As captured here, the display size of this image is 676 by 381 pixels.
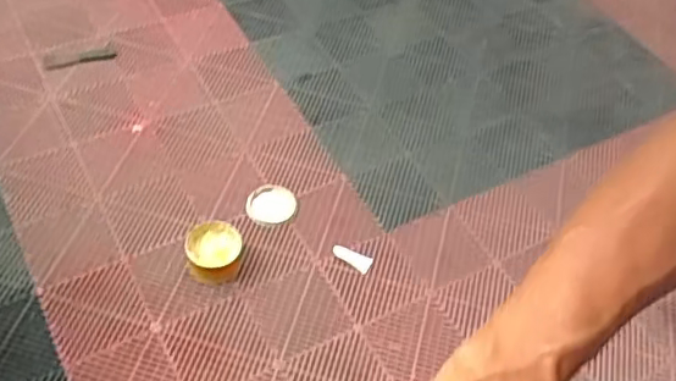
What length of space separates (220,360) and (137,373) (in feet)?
0.572

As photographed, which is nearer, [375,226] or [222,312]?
[222,312]

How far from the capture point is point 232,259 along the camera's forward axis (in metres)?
1.632

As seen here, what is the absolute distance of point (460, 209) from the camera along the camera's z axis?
1842 millimetres

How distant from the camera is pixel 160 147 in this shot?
6.342ft

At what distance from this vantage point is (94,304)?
1583mm

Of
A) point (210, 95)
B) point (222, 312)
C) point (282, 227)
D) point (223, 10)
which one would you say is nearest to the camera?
point (222, 312)

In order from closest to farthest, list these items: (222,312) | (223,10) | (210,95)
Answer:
(222,312) < (210,95) < (223,10)

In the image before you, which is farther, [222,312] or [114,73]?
[114,73]

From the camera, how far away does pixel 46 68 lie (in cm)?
213.3

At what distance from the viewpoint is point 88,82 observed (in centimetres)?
213.8

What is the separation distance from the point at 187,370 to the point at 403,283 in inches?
21.34

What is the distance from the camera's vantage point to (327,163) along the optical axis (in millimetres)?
1921

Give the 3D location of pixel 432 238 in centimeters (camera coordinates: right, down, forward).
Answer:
(24.2, 12.3, 178.7)

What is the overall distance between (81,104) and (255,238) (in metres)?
0.743

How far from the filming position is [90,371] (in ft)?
4.856

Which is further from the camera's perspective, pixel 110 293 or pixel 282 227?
pixel 282 227

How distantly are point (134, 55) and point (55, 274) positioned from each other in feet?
2.788

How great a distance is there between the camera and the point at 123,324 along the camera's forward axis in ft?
5.085

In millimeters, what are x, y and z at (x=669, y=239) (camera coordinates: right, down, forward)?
(184, 27, 388)

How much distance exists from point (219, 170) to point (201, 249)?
1.050ft

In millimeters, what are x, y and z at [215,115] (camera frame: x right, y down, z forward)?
(-355, -217, 2023)

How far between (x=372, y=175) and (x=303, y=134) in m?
0.236
